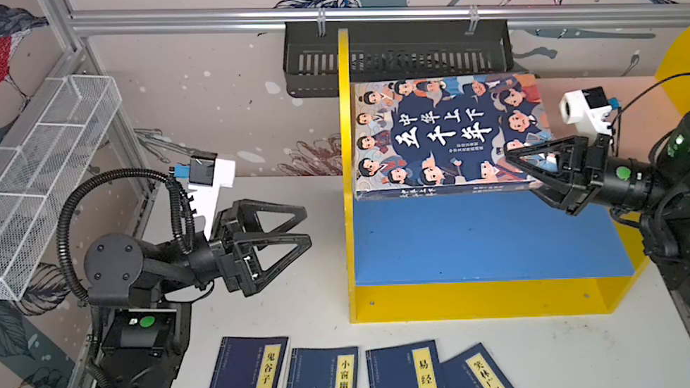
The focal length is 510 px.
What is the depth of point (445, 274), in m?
0.888
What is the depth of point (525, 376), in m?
0.912
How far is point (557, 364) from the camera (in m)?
0.919
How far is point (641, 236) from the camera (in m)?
0.549
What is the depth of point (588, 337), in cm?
97.1
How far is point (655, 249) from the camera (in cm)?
53.3
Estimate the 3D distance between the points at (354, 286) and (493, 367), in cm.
28.6
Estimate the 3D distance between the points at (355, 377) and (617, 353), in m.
0.487
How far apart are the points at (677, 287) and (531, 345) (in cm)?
45.1
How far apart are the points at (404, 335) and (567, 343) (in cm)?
30.6
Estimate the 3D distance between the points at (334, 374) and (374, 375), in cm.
7.1
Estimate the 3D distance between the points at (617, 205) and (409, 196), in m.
0.234
